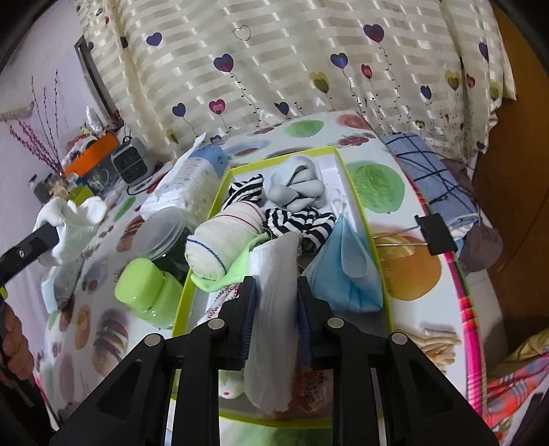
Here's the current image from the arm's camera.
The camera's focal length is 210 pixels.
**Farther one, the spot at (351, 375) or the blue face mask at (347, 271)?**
The blue face mask at (347, 271).

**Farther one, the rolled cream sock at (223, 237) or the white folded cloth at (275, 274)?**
The rolled cream sock.

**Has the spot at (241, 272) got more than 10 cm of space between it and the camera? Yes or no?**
Yes.

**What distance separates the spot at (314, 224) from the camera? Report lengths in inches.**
6.5 in.

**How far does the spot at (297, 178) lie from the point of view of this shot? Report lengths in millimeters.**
178 mm.

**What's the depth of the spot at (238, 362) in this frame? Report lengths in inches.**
2.6 in.

